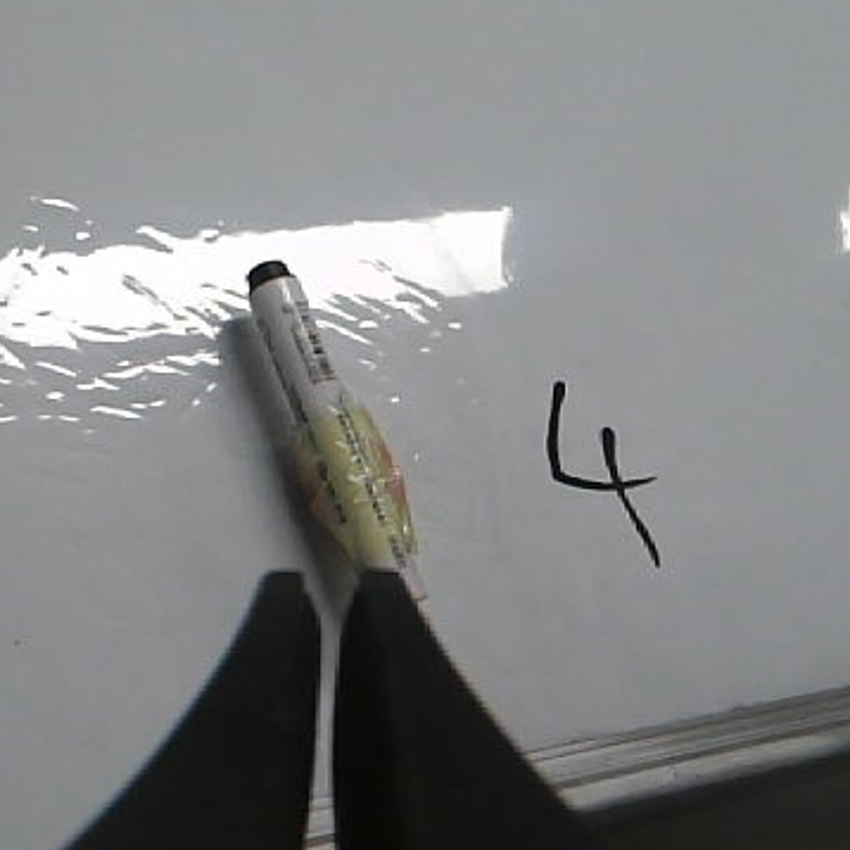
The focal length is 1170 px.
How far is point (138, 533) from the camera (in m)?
0.321
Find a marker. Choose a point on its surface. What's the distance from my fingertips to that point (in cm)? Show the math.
Where the fingertips would meet: at (332, 655), depth ≈ 11.6 cm
Marker: at (347, 471), depth ≈ 32.2 cm
Forward = object depth − fingertip depth = 32.2 − 11.6 = 20.6 cm
Right of the fingertips ≈ 0.4 cm
Down from the fingertips ≈ 0.8 cm
Distance = √(forward² + right² + down²) = √(20.6² + 0.4² + 0.8²) = 20.6 cm
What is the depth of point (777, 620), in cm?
37.2
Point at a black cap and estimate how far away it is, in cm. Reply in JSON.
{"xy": [274, 269], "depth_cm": 33.9}
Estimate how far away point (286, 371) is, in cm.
33.3
